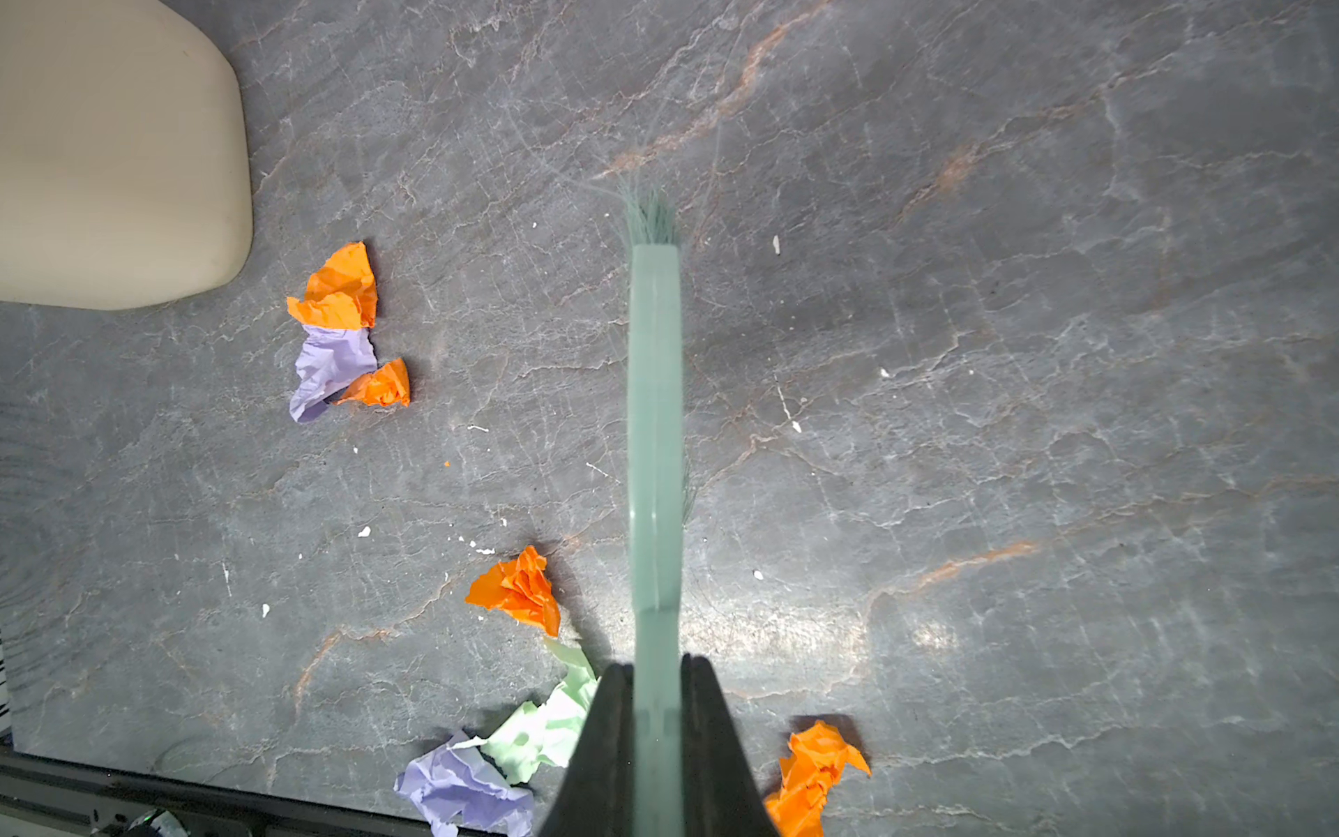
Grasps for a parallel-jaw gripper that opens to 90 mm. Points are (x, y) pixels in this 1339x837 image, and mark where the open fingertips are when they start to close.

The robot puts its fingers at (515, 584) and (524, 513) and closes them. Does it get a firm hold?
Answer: No

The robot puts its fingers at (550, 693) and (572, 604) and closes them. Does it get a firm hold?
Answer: No

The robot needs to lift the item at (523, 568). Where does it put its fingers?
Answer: [[456, 584], [581, 607]]

